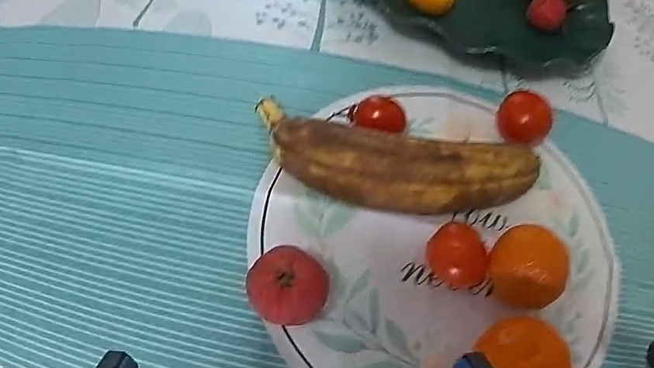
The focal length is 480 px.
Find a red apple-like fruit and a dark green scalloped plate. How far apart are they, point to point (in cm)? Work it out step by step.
Red apple-like fruit: pixel (285, 285), depth ≈ 19.0 cm
Dark green scalloped plate: pixel (493, 19), depth ≈ 30.7 cm
Offset across the image ≈ 23.6 cm
Depth offset = 30.7 − 19.0 = 11.7 cm
Total distance = √(offset across the image² + depth offset²) = √(23.6² + 11.7²) = 26.3 cm
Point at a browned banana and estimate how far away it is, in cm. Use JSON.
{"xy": [403, 172], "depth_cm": 21.2}
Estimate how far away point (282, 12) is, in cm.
30.7
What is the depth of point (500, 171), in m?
0.216
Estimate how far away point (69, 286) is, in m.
0.214
